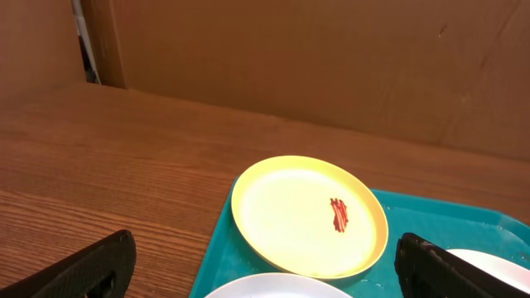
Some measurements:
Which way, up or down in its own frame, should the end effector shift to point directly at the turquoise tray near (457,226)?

down

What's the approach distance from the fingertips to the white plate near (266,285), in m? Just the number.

0.089

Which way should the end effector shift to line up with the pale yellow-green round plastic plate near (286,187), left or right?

right

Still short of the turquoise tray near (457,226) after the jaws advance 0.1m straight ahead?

yes

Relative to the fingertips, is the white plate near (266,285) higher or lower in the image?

lower

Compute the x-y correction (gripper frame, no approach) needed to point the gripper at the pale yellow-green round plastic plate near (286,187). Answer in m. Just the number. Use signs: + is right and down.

0.027, 0.132

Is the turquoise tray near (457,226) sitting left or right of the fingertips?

right

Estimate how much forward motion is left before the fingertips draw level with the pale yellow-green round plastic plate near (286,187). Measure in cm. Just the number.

23.0

